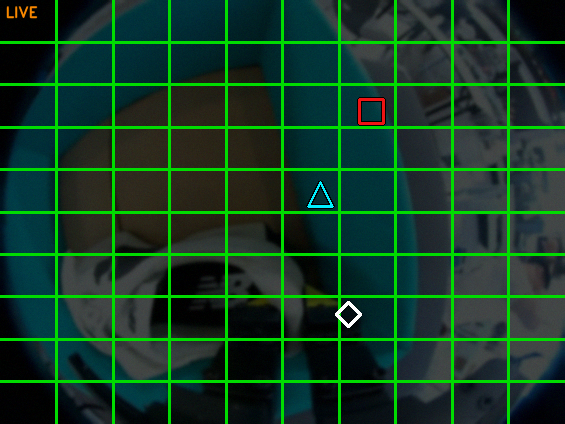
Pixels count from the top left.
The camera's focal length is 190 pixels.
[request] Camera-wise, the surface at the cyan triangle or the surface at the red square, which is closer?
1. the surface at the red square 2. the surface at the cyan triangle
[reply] 1
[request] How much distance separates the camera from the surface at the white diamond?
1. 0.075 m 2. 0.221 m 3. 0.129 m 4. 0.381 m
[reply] 1
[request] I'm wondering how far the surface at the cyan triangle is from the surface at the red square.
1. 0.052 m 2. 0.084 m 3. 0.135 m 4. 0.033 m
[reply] 2
